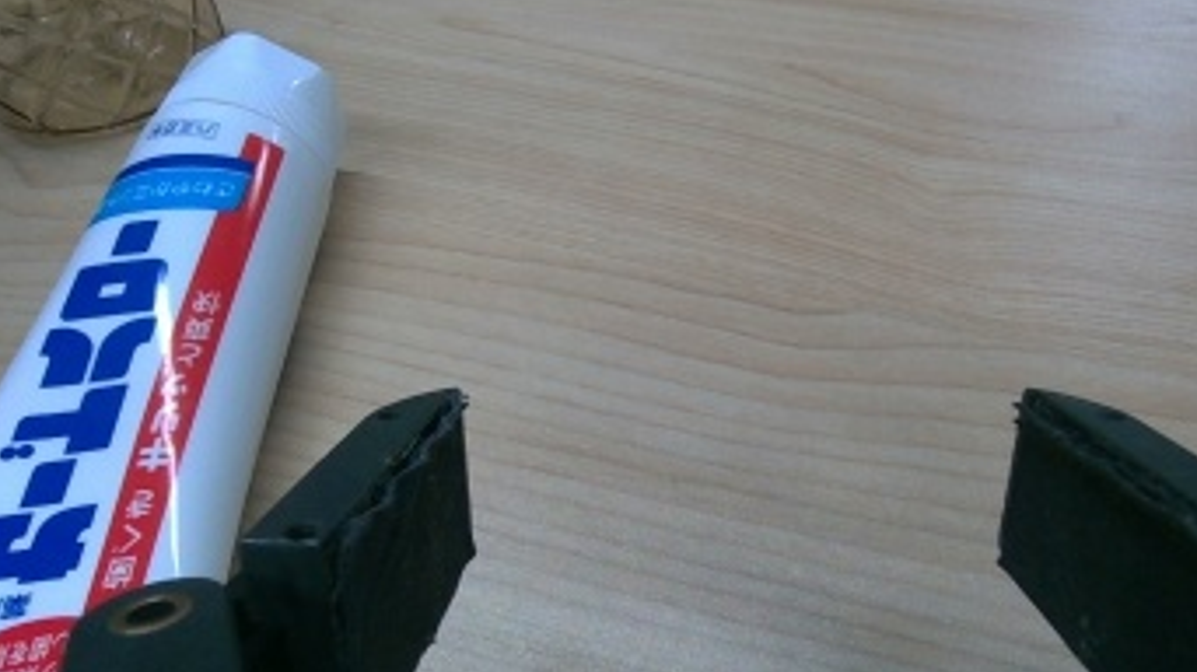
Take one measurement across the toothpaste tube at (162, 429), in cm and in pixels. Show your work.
Real span ≈ 4.6 cm
Endpoints: (21, 350), (247, 477)
Apparent span = sqrt((247 - 21)^2 + (477 - 350)^2) = 259 px
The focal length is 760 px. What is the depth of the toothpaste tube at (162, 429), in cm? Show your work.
Distance = focal length * real span / apparent span = 760 * 4.6 / 259 = 13.5 cm
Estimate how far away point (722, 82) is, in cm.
22.7
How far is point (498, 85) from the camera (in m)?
0.23
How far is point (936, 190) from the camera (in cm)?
19.7
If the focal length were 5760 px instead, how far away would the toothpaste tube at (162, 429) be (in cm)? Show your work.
Distance = focal length * real span / apparent span = 5760 * 4.6 / 259 = 102.3 cm
